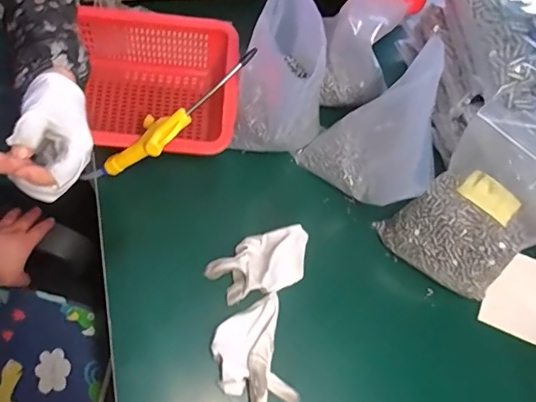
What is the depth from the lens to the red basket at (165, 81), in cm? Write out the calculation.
Edges: (87, 81), (239, 80)
True span parallel to the image plane ≈ 20.9 cm
Span in the image = √((239 − 87)² + (81 − 80)²) = 152 px
Focal length ≈ 470 px
Depth = focal length × true span / span in the image = 470 × 20.9 / 152 = 64.6 cm
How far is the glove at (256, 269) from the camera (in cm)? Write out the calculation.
Edges: (204, 274), (307, 245)
True span parallel to the image plane ≈ 13.5 cm
Span in the image = √((307 − 204)² + (274 − 245)²) = 107 px
Depth = focal length × true span / span in the image = 470 × 13.5 / 107 = 59.3 cm
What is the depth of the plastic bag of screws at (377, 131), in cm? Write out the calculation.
Edges: (299, 165), (441, 41)
True span parallel to the image plane ≈ 23.7 cm
Span in the image = √((441 − 299)² + (165 − 41)²) = 189 px
Depth = focal length × true span / span in the image = 470 × 23.7 / 189 = 58.9 cm
